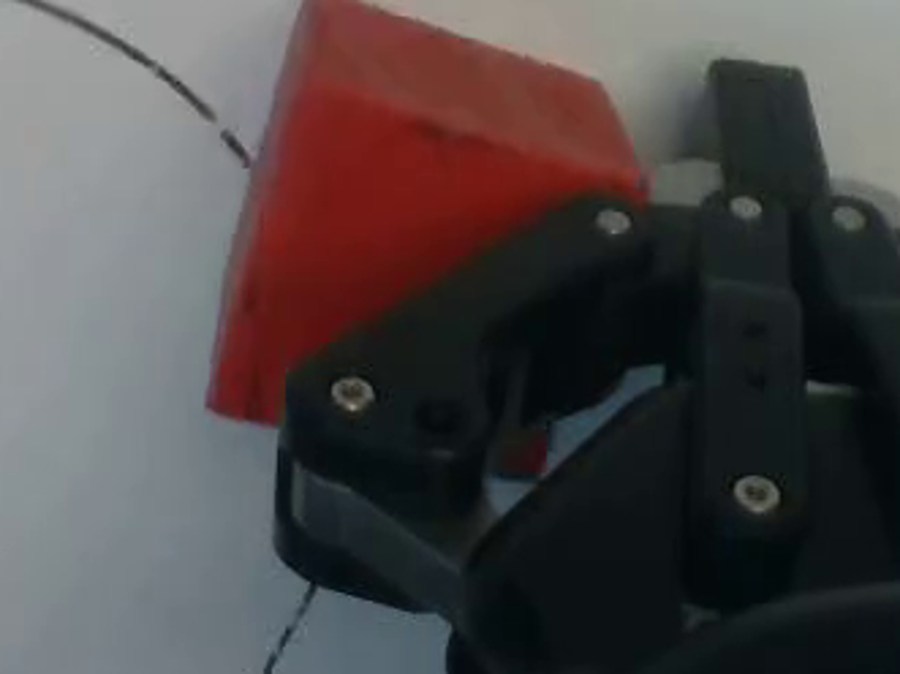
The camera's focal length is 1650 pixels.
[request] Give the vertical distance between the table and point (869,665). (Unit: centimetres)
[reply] It's 16.4 centimeters up.
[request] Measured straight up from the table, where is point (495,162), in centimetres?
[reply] Its height is 4.5 centimeters.
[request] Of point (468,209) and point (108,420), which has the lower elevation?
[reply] It's point (108,420).
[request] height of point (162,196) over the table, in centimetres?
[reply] It's 0.0 centimeters up.
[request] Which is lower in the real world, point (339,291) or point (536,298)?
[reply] Point (339,291) is lower.
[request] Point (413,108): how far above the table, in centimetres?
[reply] It's 4.3 centimeters up.
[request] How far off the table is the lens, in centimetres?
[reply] The camera is at 25.3 centimeters.
